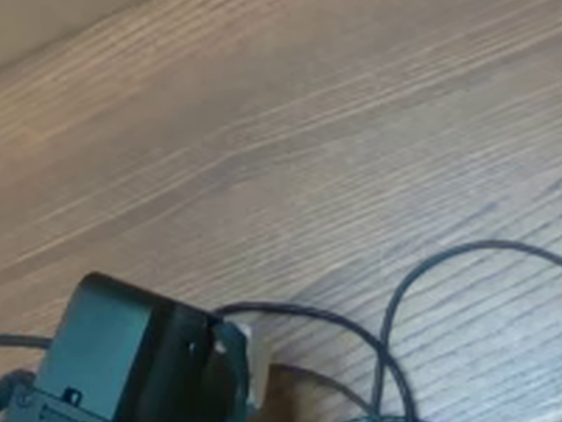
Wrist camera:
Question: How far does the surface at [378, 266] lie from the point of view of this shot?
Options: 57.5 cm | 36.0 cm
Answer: 57.5 cm

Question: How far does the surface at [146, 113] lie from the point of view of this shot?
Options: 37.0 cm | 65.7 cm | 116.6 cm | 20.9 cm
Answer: 65.7 cm

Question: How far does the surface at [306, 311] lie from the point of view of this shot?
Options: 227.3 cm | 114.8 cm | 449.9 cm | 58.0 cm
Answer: 58.0 cm

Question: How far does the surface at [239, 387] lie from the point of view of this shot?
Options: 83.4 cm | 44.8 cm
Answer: 44.8 cm

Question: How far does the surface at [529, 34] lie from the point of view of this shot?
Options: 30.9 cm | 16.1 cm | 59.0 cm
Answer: 59.0 cm

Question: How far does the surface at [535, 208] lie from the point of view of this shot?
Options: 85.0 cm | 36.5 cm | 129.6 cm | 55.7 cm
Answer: 55.7 cm

